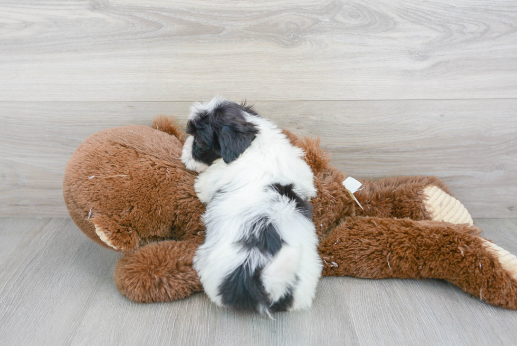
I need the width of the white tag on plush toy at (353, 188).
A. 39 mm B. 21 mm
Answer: B
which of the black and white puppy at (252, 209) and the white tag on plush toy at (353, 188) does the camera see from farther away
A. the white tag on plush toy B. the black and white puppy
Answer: A
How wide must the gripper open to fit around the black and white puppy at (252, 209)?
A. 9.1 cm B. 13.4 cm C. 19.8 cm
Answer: B
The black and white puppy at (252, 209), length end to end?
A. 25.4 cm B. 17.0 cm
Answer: A
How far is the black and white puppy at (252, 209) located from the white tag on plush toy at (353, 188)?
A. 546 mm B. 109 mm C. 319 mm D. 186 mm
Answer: D
